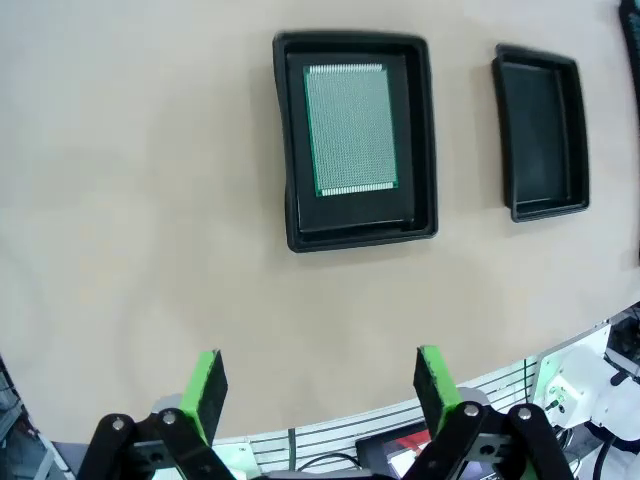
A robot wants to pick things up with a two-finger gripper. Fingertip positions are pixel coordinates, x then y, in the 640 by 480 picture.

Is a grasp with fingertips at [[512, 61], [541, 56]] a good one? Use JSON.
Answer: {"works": false, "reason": "too_narrow"}

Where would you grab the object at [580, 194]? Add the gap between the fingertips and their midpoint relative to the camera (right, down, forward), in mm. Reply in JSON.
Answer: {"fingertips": [[487, 149], [515, 149]], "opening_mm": 41, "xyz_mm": [196, -103, 345]}

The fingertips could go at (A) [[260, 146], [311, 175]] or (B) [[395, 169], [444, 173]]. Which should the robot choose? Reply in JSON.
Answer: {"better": "B", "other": "off_balance"}

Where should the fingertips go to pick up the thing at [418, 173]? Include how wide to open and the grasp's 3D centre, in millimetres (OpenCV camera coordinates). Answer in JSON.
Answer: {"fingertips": [[266, 151], [303, 130]], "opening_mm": 37, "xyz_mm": [-30, -91, 303]}

